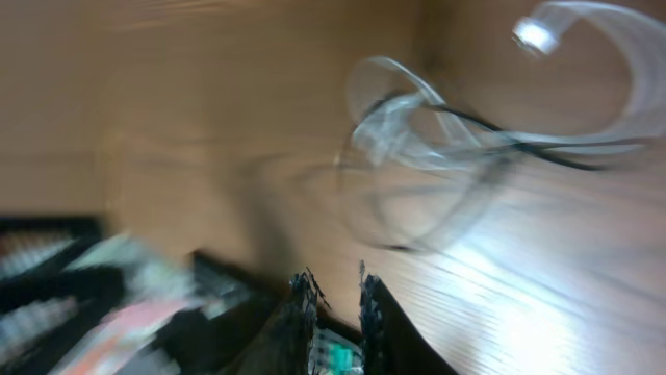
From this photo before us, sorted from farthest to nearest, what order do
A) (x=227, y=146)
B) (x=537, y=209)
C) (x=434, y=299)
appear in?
(x=227, y=146) > (x=434, y=299) > (x=537, y=209)

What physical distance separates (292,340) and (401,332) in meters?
0.021

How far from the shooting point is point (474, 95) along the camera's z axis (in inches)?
11.59

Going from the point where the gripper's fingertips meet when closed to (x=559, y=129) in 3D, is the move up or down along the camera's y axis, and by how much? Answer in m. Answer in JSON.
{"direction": "up", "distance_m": 0.078}

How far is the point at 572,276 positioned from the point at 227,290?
45.5cm

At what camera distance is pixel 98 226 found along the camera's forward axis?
22.2cm

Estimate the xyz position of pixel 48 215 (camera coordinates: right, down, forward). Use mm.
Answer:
(-174, 18, 206)

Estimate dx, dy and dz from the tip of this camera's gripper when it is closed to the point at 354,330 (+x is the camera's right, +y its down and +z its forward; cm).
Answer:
(3.0, 14.4, 32.1)

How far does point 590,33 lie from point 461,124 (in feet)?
0.354

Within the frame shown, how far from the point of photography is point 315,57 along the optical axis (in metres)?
0.395

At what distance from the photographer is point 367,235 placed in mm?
384

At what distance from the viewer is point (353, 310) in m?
0.413

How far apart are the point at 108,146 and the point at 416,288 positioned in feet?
2.683

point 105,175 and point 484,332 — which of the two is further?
point 105,175

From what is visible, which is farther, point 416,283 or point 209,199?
point 209,199

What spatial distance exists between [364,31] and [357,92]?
61mm

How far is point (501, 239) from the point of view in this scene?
29.6 cm

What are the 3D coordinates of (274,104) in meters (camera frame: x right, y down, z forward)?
(-0.074, -0.108, 0.449)

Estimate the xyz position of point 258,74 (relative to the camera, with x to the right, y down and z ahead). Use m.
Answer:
(-0.097, -0.152, 0.460)

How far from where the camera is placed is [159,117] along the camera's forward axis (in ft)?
2.117

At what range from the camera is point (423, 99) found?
323 millimetres

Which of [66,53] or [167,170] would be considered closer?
[167,170]

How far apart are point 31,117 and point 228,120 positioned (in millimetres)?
625

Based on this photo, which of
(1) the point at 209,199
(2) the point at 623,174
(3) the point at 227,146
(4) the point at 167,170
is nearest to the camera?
(2) the point at 623,174

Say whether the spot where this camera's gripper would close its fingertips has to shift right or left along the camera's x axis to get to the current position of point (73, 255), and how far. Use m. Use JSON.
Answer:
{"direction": "left", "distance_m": 0.160}

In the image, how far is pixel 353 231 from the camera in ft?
1.300

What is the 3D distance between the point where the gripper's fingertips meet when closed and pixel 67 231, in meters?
0.203
